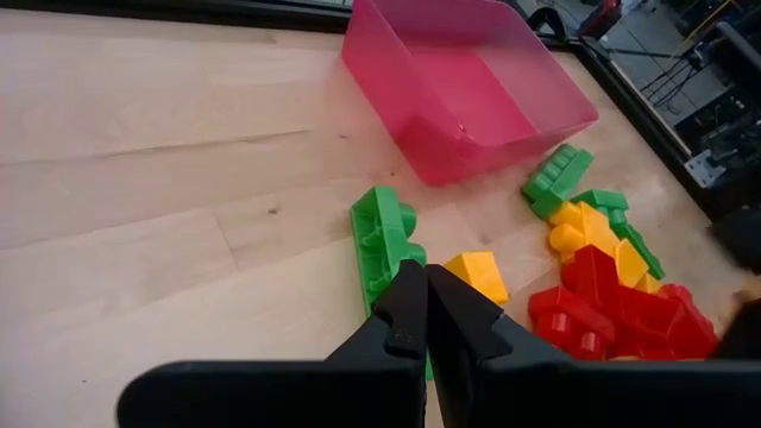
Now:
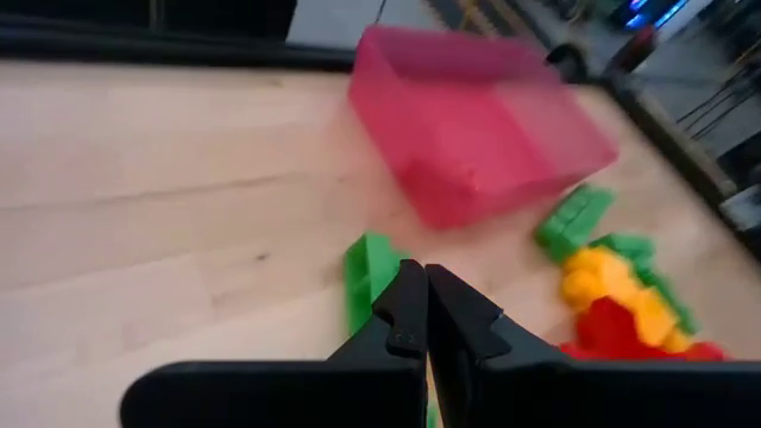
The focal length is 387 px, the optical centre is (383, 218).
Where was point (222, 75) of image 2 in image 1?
[214, 28]
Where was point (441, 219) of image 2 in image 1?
[440, 175]
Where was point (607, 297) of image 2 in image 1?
[588, 247]
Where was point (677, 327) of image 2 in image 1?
[647, 273]
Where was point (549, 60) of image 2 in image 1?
[529, 24]
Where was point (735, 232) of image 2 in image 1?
[690, 190]
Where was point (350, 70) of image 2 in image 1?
[344, 28]
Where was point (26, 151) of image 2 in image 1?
[20, 102]
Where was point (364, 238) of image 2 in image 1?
[372, 192]
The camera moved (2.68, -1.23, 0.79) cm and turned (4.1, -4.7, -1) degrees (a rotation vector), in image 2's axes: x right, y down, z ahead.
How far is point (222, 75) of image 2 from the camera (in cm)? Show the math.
Same point in image 1: (214, 28)
Lens distortion: small
Corrected for the turn = (214, 28) rotated by (-4.1, 4.7, 1) degrees = (258, 64)
Shift in x = 258 - 222 = 36 px
Pixels from centre = 258 - 383 = -125 px
Depth = (focal length * move right - pixels from centre * move ahead) / shift = (387 * 2.68 - (-125) * 0.79) / 36 = (1037.16 - (-98.75)) / 36 = 1135.91 / 36 = 31.6 cm
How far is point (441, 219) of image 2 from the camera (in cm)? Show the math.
Same point in image 1: (440, 175)
Lens distortion: small
Corrected for the turn = (440, 175) rotated by (-4.1, 4.7, 1) degrees = (473, 204)
Shift in x = 473 - 441 = 32 px
Pixels from centre = 473 - 383 = 90 px
Depth = (focal length * move right - pixels from centre * move ahead) / shift = (387 * 2.68 - 90 * 0.79) / 32 = (1037.16 - 71.1) / 32 = 966.06 / 32 = 30.2 cm
